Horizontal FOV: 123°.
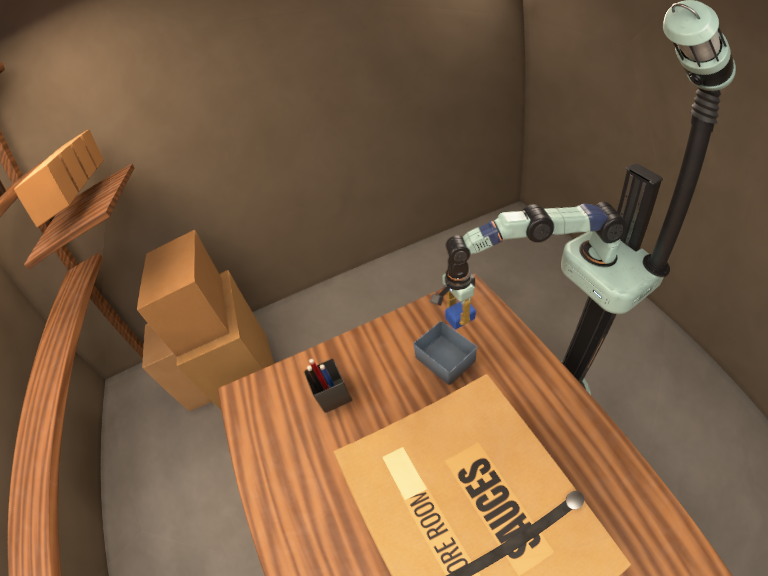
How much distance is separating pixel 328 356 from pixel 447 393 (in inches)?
17.09

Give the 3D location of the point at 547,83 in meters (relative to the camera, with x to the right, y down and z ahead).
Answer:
(1.148, -1.436, 2.053)

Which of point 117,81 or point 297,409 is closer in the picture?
point 297,409

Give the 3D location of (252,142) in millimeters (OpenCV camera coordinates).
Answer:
(-729, -806, 1784)

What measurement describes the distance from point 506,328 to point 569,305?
118.3 centimetres

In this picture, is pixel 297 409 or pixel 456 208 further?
pixel 456 208

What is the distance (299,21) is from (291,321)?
6.088 ft

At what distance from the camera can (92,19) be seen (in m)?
0.956

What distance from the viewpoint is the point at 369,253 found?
103.86 inches

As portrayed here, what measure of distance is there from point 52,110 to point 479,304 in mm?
2275

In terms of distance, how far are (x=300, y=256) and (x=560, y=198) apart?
2002 mm

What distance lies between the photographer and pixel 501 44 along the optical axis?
1.974 meters

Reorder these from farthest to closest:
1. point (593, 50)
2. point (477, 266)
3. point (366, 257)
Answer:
point (366, 257)
point (477, 266)
point (593, 50)

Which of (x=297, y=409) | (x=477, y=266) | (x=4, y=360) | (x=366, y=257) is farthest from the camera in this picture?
(x=366, y=257)

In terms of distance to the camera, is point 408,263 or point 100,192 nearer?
point 100,192

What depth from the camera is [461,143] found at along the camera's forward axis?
237.2cm

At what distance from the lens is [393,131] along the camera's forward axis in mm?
2110

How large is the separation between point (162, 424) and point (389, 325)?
68.01 inches

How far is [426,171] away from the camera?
7.882ft

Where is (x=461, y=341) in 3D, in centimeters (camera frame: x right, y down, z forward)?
(25.1, 17.3, 113.4)

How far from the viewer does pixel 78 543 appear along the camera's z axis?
3.554 feet

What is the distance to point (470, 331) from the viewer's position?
1216 mm

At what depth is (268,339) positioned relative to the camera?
7.494 feet
